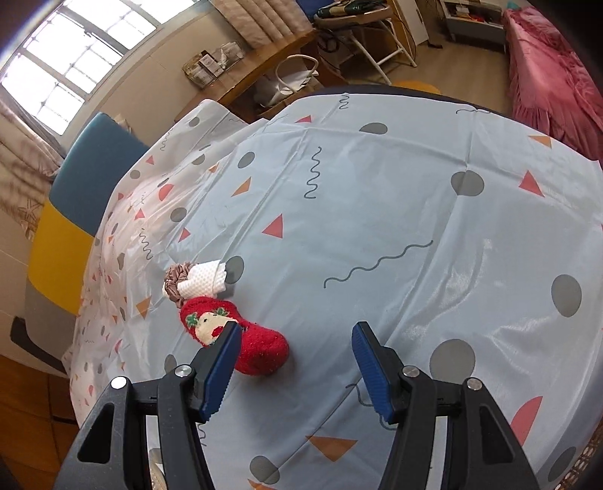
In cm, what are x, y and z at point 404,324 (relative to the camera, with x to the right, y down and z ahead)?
(7.1, 4.1, 13.7)

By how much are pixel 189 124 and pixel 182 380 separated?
611mm

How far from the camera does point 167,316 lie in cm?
27.1

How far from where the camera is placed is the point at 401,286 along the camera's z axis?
0.15 metres

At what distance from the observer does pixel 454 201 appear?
14.4 cm

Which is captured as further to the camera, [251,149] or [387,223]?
[251,149]

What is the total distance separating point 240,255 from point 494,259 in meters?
0.23

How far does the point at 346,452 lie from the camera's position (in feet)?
0.39

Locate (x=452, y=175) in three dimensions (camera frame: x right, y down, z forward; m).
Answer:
(0.130, -0.073, 0.151)

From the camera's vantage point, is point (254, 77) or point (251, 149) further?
point (254, 77)

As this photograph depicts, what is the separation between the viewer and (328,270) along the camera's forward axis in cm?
18.3

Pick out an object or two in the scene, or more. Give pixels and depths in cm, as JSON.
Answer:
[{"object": "patterned counter", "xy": [377, 211], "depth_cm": 17.8}, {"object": "red sock", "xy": [260, 346], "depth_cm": 16.3}]

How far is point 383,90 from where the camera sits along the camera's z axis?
0.23 metres

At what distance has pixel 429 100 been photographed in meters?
0.19

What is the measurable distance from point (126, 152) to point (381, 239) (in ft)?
2.82

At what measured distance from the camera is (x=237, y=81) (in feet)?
1.64

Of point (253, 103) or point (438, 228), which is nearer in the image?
point (438, 228)

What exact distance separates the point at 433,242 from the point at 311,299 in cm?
10.3
